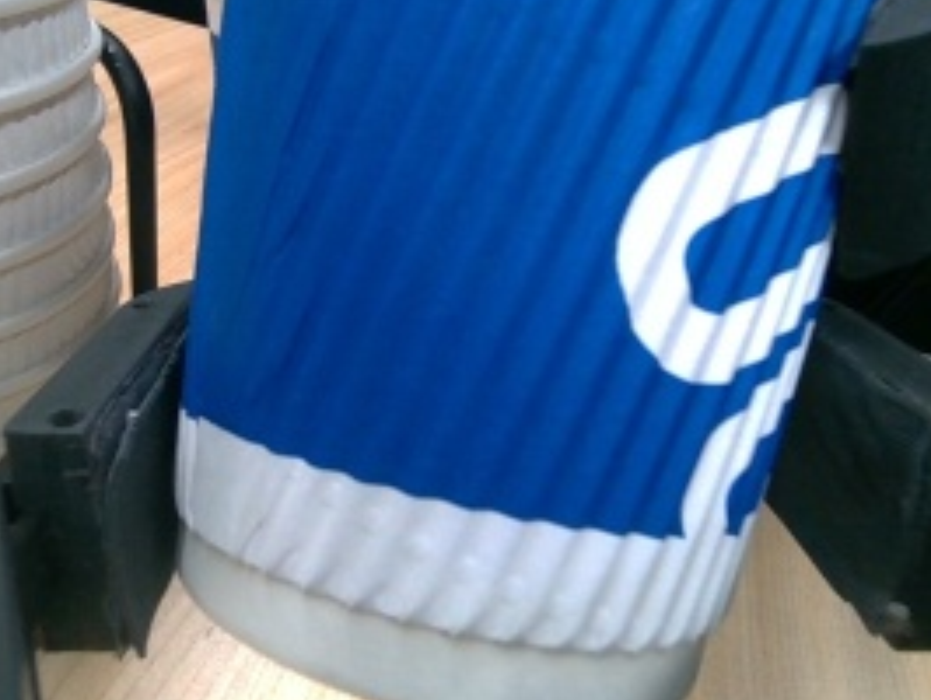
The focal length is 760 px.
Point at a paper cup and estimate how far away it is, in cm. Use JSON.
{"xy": [537, 50], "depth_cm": 5.2}
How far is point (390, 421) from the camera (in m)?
0.059
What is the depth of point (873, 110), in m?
0.064
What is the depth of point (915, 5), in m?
0.065
